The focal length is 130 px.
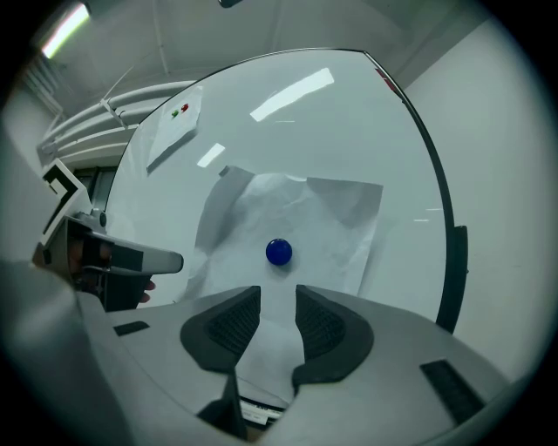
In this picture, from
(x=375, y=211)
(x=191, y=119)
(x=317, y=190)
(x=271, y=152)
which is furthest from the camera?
(x=191, y=119)

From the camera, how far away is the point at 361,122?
15.2 cm

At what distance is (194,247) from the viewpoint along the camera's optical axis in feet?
0.559

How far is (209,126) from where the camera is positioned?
0.223m

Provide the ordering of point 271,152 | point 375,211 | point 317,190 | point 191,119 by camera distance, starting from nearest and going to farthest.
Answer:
point 375,211 → point 317,190 → point 271,152 → point 191,119

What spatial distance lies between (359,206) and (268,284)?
0.430 ft

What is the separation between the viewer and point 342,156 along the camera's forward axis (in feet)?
0.493

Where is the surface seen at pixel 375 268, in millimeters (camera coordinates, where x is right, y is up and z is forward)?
(105, -52, 120)

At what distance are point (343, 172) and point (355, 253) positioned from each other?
9.6 centimetres

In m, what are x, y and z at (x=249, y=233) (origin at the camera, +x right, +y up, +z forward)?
(-0.035, -0.015, 0.157)

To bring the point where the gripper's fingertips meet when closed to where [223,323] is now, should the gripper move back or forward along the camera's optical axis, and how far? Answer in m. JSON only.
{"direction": "back", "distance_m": 0.047}

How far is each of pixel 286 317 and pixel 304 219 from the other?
11.4cm

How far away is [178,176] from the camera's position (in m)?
0.215

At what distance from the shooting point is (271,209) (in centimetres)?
15.5

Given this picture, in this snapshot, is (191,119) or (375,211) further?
(191,119)

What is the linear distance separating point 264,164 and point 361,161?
12.8cm

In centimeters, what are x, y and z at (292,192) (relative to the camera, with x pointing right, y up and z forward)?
(1.6, 3.3, 15.2)

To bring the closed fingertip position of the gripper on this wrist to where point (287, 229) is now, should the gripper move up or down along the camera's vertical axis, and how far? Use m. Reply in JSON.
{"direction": "up", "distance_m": 0.043}

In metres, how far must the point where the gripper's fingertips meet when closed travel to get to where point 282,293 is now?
0.043

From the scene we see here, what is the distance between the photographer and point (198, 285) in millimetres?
162

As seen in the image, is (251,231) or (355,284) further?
(251,231)

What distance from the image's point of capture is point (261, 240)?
0.501ft

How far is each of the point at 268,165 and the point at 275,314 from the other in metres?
0.187

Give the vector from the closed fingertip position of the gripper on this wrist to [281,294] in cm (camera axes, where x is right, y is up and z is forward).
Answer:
(0.9, -3.0, 3.0)

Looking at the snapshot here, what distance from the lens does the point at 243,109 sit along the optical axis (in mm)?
210

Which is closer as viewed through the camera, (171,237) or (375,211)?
(375,211)

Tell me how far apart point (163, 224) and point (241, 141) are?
0.685ft
